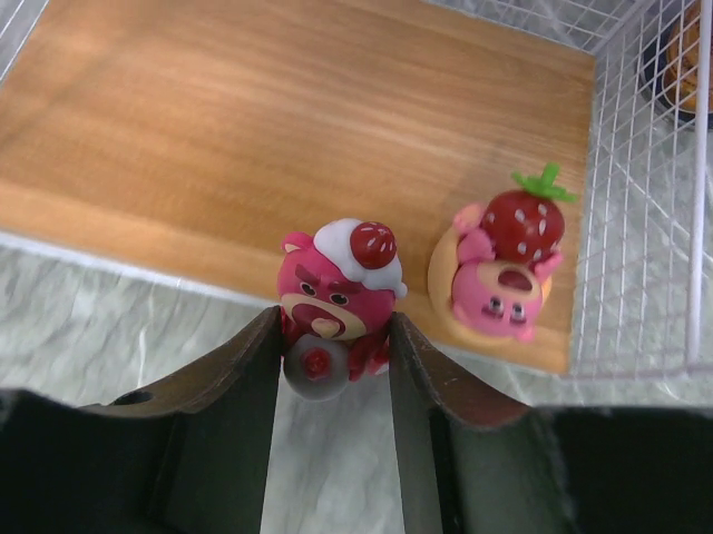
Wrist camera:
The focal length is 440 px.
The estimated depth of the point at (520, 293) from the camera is 17.0 cm.
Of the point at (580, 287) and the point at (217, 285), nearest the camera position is the point at (217, 285).
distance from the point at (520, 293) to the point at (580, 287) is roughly 8.0 cm
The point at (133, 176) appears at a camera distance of 19.9 cm.
